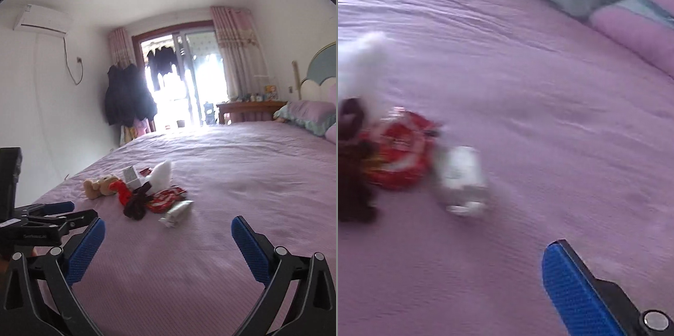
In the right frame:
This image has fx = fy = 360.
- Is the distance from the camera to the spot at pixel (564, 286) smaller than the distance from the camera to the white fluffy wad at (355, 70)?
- yes
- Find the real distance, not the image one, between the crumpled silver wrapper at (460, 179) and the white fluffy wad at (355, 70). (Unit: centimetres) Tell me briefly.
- 12.6 cm
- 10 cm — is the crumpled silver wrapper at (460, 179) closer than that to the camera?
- no
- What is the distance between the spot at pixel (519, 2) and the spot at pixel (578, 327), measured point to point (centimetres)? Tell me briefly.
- Straight line: 117.2 cm.
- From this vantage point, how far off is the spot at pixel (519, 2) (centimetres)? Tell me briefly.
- 111.1 cm, roughly.
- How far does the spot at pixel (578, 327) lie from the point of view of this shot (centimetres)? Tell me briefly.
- About 9.5 cm from the camera.
